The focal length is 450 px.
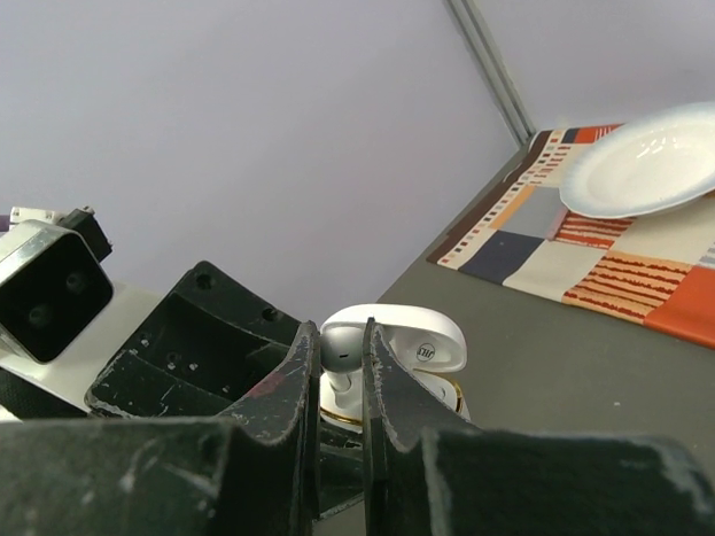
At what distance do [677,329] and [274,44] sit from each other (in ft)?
1.974

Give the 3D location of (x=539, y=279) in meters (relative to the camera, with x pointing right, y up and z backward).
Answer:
(0.220, -0.014, -0.540)

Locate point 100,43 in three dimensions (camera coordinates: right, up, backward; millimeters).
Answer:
(-314, 275, -547)

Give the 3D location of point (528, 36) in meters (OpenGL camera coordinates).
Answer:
(0.276, 0.374, -0.722)

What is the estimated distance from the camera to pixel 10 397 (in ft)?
0.722

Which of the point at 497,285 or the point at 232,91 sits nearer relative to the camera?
the point at 497,285

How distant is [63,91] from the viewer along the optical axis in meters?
0.539

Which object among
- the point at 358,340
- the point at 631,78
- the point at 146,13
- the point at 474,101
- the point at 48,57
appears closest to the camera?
the point at 358,340

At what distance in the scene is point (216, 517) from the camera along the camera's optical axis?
0.030 m

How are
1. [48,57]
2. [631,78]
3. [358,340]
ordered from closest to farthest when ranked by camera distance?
[358,340], [48,57], [631,78]

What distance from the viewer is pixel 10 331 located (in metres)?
0.156

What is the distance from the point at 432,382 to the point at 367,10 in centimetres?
69.9

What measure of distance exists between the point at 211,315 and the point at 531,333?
1.308 feet

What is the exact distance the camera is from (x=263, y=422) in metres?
0.074

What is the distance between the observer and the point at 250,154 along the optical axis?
652 millimetres

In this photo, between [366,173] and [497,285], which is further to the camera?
[366,173]

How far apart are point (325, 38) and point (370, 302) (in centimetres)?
42.3

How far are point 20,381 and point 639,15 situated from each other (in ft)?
2.462

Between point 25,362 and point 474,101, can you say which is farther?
point 474,101

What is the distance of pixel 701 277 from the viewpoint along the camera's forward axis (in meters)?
0.414

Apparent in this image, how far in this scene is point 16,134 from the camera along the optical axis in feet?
1.722

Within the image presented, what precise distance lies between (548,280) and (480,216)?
226 millimetres

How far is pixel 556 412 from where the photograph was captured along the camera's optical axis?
0.407 metres
